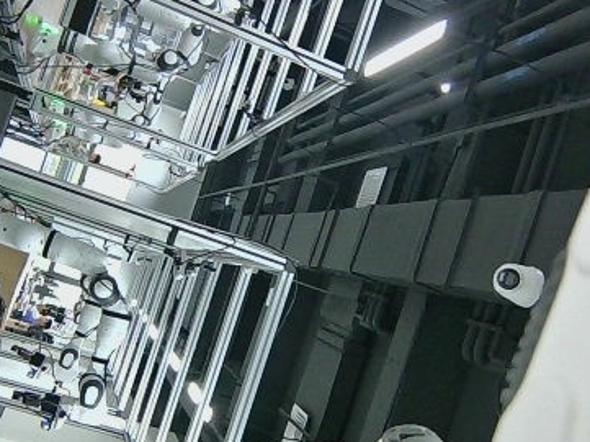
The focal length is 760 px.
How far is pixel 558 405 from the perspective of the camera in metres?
0.080

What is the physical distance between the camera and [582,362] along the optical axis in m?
0.080

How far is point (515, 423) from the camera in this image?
0.274 ft

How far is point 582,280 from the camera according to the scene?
84mm

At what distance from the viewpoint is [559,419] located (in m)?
0.079

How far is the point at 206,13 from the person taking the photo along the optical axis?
2544 mm
